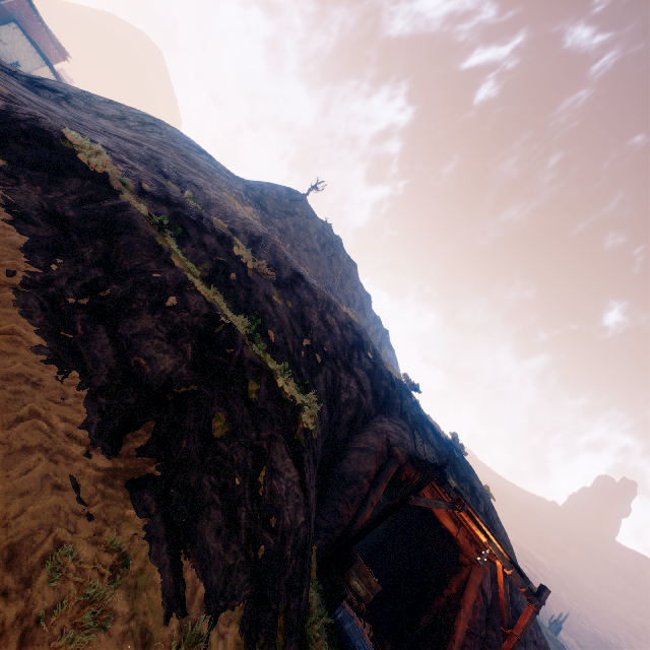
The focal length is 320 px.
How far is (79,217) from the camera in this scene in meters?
6.85

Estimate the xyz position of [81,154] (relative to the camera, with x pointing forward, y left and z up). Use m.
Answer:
(7.86, 5.88, 4.11)

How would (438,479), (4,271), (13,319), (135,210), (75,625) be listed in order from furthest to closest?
(438,479), (135,210), (4,271), (13,319), (75,625)

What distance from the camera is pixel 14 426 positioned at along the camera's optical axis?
3055 mm

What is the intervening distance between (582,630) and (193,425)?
10896cm

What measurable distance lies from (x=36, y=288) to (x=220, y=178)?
25.8m

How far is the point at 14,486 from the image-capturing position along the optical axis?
2631mm

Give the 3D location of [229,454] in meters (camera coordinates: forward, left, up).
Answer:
(4.82, 1.42, -1.92)

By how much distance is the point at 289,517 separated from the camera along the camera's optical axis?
5031 mm

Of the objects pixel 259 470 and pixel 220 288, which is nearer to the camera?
pixel 259 470

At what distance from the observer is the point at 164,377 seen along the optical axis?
511 centimetres

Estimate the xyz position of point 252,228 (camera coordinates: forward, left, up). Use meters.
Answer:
(17.88, 3.99, 5.33)

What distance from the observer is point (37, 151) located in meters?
7.23

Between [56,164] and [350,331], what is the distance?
1206 cm

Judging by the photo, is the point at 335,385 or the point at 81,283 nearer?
the point at 81,283

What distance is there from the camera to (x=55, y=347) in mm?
4352

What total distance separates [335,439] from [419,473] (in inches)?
140

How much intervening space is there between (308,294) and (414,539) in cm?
1228

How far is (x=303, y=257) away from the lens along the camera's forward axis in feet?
112

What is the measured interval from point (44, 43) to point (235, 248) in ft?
299

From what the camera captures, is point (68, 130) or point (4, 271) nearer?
point (4, 271)

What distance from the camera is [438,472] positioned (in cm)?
966

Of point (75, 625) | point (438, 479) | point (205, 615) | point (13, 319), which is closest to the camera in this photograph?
point (75, 625)
